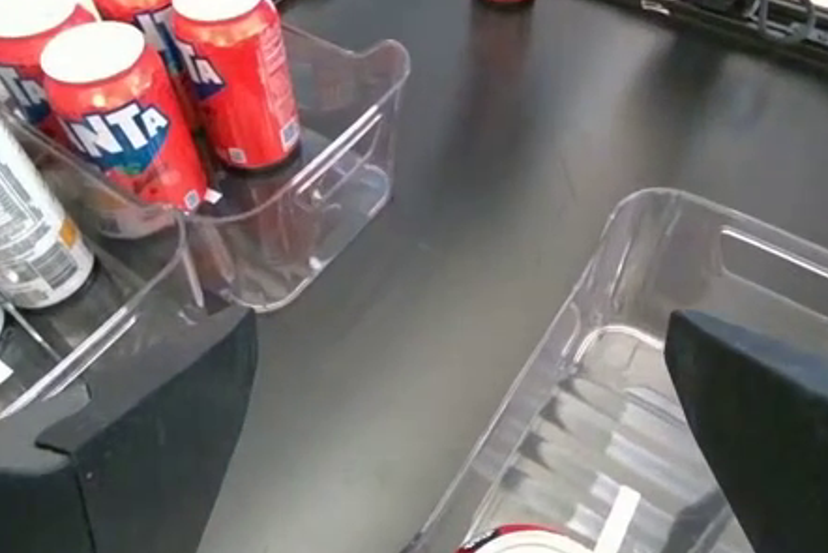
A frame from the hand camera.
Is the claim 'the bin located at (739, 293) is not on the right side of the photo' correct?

no

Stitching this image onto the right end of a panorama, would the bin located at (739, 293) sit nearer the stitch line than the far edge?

no

